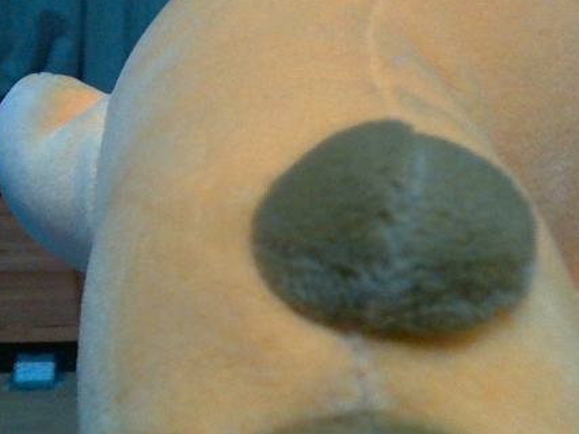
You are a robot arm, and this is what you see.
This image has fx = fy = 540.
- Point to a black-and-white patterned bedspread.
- I don't see any black-and-white patterned bedspread in this image.
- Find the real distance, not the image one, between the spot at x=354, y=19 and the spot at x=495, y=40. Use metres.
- The distance is about 0.025 m.
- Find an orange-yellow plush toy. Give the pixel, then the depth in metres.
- x=358, y=197, 0.065 m
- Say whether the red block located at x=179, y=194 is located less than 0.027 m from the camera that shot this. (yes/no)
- No red block in view, so I can't say.
